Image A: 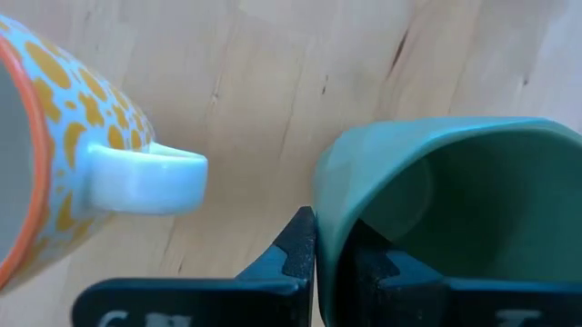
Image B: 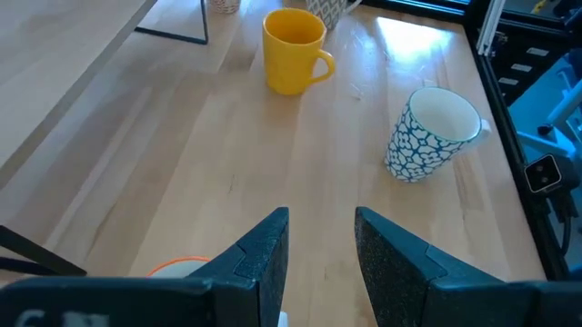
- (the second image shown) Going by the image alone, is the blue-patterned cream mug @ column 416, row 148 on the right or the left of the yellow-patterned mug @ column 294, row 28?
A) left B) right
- B) right
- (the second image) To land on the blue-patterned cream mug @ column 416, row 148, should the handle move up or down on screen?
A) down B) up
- A) down
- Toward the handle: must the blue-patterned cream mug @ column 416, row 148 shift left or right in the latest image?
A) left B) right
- A) left
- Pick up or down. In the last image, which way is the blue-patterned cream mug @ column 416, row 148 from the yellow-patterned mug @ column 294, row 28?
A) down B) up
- A) down
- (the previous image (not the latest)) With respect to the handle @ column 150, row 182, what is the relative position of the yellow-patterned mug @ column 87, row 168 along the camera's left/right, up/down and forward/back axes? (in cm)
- 1.5 centimetres to the left / 0.4 centimetres up / 0.4 centimetres back
